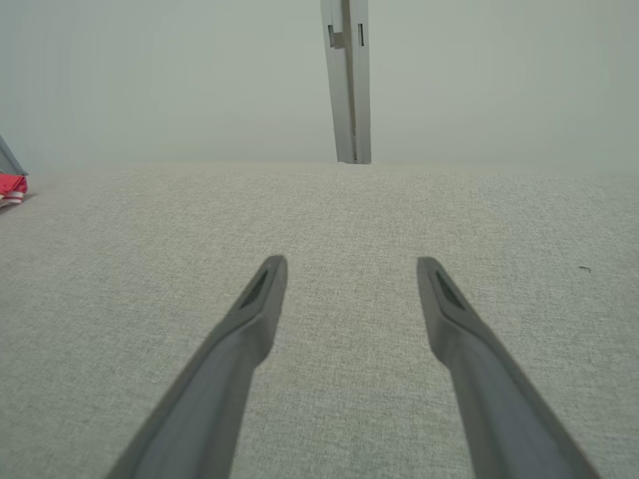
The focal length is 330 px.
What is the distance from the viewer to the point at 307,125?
0.701m

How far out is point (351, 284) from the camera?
23.2 centimetres

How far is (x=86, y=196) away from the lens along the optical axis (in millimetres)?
412

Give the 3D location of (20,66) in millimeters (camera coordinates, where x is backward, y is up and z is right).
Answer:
(-793, 417, -717)

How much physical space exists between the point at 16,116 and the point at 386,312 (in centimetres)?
115.6

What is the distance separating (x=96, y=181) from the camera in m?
0.457

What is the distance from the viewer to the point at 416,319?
0.202 meters

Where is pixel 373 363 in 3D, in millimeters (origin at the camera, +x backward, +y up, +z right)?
(-184, -70, 31)

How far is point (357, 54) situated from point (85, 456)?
650mm

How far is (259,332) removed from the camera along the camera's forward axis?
0.269ft

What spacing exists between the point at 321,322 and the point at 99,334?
0.153 metres

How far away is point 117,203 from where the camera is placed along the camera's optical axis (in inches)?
15.06

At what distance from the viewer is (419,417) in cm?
15.9

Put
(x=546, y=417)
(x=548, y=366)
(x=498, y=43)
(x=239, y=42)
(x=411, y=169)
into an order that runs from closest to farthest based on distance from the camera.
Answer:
(x=546, y=417) < (x=548, y=366) < (x=411, y=169) < (x=498, y=43) < (x=239, y=42)

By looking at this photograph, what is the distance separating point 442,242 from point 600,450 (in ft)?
0.509

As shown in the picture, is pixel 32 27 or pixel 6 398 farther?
pixel 32 27

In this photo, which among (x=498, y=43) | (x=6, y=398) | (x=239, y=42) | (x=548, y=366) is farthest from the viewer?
(x=239, y=42)

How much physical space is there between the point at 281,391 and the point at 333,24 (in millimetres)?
619

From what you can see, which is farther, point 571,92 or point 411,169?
point 571,92

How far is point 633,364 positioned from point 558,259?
0.280 feet

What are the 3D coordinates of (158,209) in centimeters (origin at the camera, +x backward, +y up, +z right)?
(-35.6, 3.1, -16.9)

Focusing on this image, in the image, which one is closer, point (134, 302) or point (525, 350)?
point (525, 350)

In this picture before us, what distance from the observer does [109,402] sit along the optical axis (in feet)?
0.626
